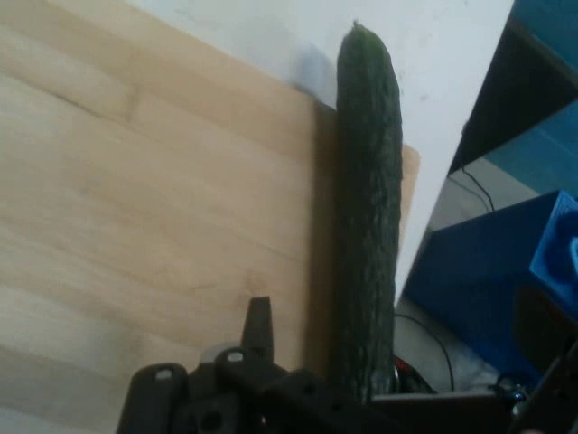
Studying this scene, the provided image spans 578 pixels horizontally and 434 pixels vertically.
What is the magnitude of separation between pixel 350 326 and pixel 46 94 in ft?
0.632

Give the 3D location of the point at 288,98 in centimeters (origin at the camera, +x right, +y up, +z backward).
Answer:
(-0.1, 7.2, -33.0)

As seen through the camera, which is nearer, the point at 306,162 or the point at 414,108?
the point at 306,162

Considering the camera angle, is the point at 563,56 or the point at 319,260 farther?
the point at 563,56

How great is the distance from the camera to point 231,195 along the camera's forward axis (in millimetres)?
300

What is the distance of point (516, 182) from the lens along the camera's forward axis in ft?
3.929

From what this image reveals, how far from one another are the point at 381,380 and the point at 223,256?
0.335 ft

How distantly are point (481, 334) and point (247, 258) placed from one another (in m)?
0.831

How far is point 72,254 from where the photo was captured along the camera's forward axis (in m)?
0.262

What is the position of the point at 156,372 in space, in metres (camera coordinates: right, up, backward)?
(-0.029, -0.034, -0.120)

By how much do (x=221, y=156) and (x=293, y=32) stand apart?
0.109m

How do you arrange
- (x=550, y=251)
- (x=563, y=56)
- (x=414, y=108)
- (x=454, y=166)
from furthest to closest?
(x=454, y=166), (x=563, y=56), (x=550, y=251), (x=414, y=108)

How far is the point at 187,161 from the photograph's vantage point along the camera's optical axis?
11.63 inches

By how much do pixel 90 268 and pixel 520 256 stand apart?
26.79 inches

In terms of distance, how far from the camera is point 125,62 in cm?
29.6

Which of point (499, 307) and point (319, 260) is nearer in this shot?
point (319, 260)

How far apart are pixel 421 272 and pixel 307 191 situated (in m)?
0.768

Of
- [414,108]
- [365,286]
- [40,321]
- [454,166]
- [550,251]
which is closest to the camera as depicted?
[40,321]

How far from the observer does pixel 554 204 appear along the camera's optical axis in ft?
2.624

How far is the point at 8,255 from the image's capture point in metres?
0.251

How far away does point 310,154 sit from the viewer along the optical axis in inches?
12.87

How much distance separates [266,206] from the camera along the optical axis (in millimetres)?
307

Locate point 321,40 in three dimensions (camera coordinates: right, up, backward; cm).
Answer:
(2.1, 11.7, -36.3)
